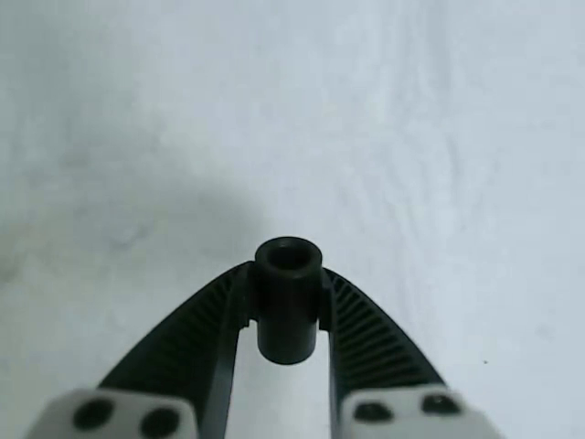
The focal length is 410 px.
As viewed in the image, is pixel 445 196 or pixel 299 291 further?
pixel 445 196

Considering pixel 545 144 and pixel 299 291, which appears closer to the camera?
pixel 299 291

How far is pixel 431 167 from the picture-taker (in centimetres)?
15.8

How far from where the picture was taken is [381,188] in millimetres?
159

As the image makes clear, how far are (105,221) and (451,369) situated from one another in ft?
0.491

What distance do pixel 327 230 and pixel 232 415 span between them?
8.7 cm

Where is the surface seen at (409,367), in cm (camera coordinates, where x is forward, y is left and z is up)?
(8.8, -2.3, -3.1)

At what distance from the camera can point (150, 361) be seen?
0.288 ft

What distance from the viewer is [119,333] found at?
16.9 centimetres

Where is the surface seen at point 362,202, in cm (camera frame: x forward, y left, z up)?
(16.0, -2.4, 0.7)

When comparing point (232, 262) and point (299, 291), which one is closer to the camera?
point (299, 291)

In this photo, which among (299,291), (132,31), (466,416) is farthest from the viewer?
(132,31)

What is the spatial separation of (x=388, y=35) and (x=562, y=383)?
0.503 ft

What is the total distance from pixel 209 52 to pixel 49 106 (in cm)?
6.5

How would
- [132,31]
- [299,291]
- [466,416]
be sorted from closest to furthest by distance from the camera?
[466,416] < [299,291] < [132,31]

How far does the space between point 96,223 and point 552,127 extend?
17.9 centimetres

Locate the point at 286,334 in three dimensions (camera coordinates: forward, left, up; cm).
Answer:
(12.7, 0.4, -3.5)

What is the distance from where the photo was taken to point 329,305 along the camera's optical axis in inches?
4.59

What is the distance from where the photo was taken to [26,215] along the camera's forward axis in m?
0.164

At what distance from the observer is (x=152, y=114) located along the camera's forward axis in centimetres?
15.8

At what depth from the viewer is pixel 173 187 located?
161mm

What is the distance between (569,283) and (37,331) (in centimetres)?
21.4

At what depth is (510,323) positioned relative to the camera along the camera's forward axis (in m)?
0.164
